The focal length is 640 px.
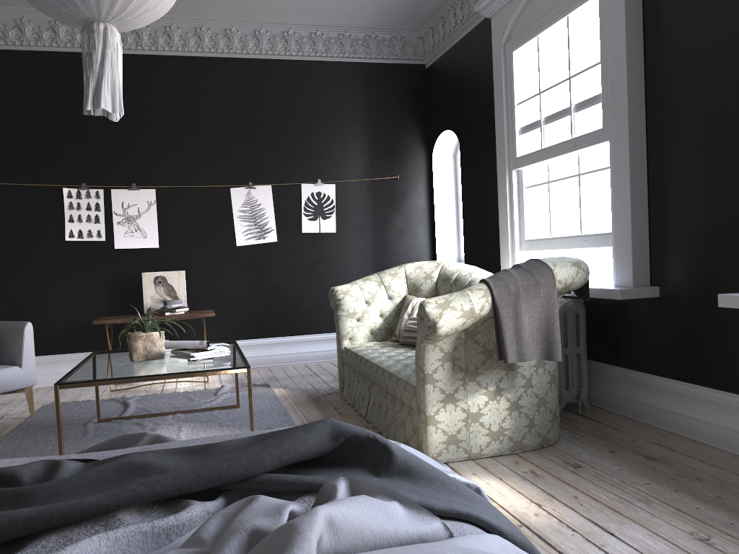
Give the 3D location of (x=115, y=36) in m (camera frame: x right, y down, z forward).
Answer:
(-1.09, -1.09, 2.75)

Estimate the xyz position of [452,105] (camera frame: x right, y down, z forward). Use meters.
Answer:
(0.92, -2.05, 7.11)

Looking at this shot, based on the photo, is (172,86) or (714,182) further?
(172,86)

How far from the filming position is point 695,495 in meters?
2.99

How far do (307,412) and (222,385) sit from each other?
1.45 metres

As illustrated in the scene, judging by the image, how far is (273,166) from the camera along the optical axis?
7361mm

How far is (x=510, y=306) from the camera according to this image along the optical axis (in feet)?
11.2

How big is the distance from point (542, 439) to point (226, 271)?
177 inches

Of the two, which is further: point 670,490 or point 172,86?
point 172,86

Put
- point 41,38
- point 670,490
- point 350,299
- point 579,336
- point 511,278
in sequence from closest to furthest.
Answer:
point 670,490 → point 511,278 → point 579,336 → point 350,299 → point 41,38

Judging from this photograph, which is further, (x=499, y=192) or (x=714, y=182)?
(x=499, y=192)

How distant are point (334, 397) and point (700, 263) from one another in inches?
121

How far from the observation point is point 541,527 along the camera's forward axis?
2723mm

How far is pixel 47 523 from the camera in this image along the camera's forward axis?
46.3 inches

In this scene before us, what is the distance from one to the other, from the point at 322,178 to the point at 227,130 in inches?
47.3

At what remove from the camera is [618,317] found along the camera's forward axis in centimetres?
452

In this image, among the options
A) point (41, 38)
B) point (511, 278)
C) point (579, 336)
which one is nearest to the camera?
point (511, 278)

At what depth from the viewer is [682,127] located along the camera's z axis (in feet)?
12.6

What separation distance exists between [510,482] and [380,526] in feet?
7.97

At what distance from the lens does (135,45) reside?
22.6 ft

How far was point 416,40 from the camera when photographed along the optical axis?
7.72 m

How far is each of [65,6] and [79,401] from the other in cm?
418

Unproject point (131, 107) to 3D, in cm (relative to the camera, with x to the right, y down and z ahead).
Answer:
(-258, -198, 694)
